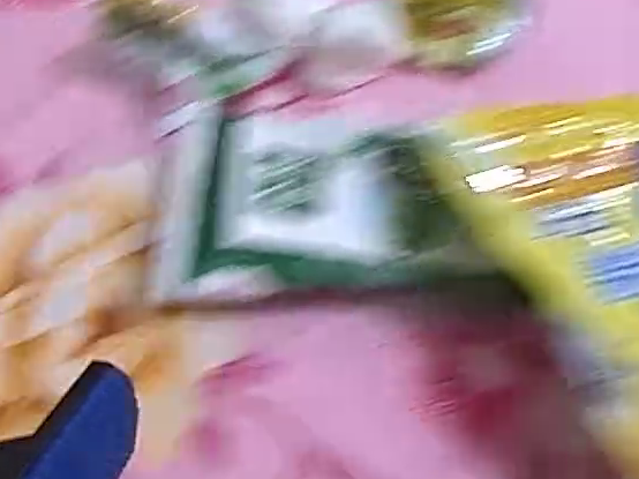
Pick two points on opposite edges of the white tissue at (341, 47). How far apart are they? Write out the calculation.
True size ~ 5.1 cm
Endpoints: (302, 64), (402, 22)
Apparent size = sqrt((402 - 302)**2 + (64 - 22)**2) = 108 px
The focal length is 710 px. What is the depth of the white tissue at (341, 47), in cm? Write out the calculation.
Depth = focal length * true size / apparent size = 710 * 5.1 / 108 = 33.5 cm
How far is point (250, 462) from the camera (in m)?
0.20
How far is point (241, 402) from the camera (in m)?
0.21
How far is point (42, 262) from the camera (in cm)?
24.0
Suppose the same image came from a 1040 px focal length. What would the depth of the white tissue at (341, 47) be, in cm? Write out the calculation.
Depth = focal length * true size / apparent size = 1040 * 5.1 / 108 = 49.1 cm
